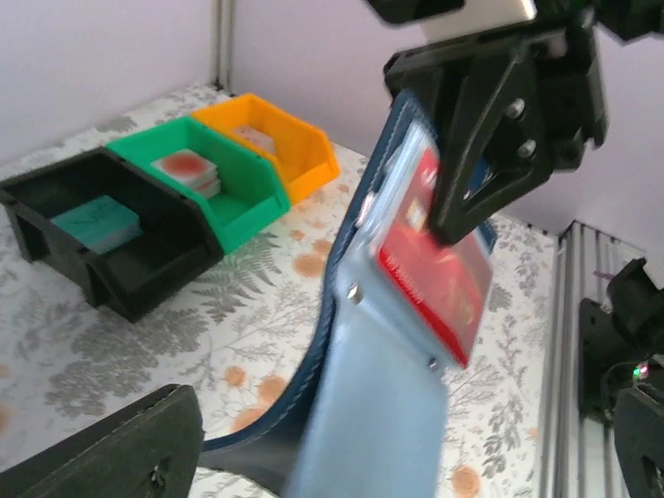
Measured from the camera, the black bin located at <94, 230> is 48.6 centimetres away.
Between the green bin located at <197, 177> and the red credit card located at <437, 274>, the one that comes first in depth is the red credit card.
The real-world width of the black bin located at <94, 230> is close to 12.9 centimetres.
The estimate for the length of the black bin located at <94, 230> is 18.7 centimetres.
